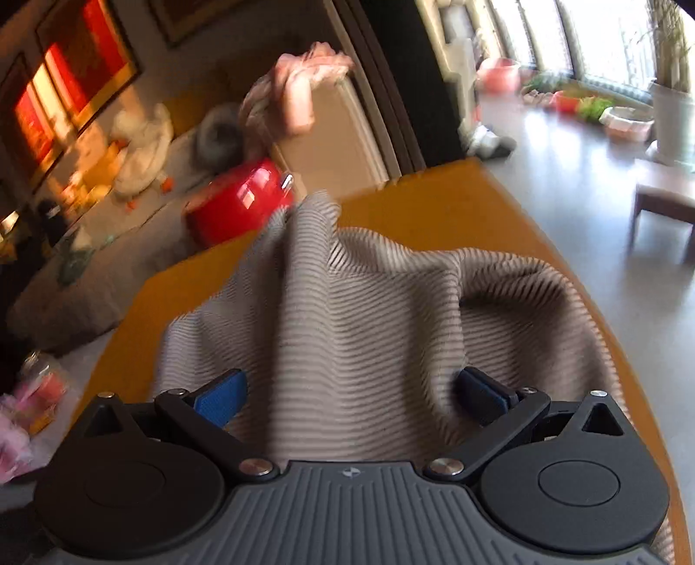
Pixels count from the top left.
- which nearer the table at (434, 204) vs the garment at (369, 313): garment
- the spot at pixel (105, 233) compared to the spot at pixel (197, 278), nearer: spot at pixel (197, 278)
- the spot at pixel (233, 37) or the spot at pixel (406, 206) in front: spot at pixel (406, 206)
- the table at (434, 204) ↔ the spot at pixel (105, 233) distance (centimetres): 203
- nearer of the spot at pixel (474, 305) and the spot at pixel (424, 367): spot at pixel (424, 367)
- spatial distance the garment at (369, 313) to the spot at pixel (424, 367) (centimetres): 5
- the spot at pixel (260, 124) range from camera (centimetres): 76
